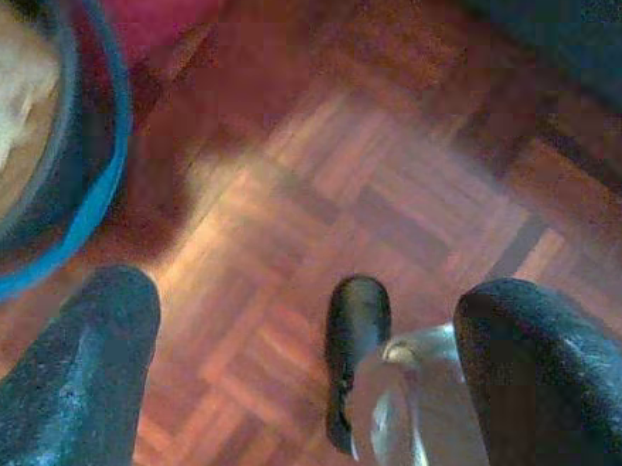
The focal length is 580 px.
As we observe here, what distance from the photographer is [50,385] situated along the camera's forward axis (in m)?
0.061

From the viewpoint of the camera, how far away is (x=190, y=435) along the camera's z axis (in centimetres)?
62.9

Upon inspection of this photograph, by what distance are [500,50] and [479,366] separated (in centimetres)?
64.7

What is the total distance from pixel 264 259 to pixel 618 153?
0.414 metres

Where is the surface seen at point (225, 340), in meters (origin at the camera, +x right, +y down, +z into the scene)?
(-0.097, 0.122, 0.639)

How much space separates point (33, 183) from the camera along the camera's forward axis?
1.256 ft

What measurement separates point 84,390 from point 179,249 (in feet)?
1.957

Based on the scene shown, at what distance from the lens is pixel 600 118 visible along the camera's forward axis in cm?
67.5

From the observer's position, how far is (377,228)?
0.654 m

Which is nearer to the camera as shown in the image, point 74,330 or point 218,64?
point 74,330

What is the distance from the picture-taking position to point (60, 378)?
2.44 inches

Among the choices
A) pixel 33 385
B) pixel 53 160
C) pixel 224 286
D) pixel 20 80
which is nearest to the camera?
pixel 33 385

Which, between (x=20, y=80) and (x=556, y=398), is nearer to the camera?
(x=556, y=398)

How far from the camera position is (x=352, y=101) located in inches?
26.17

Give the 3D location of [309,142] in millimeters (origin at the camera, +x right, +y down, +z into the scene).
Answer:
(-4, -102, 659)

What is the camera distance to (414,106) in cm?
66.7

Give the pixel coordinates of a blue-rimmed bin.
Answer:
(101, 89)
